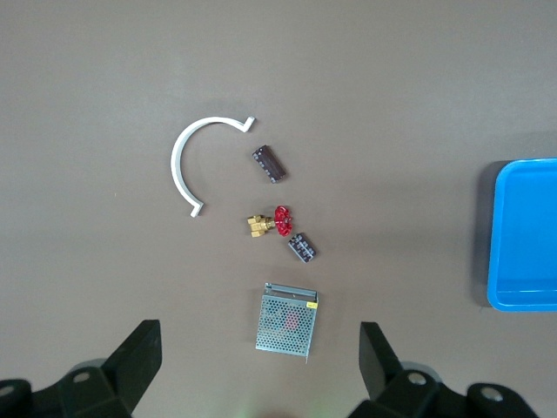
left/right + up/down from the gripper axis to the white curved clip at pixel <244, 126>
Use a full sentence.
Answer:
It's 5.0 cm to the left and 16.9 cm up in the gripper's frame.
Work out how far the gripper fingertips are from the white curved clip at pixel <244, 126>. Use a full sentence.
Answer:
The white curved clip at pixel <244, 126> sits 44.5 cm from the gripper's fingertips.
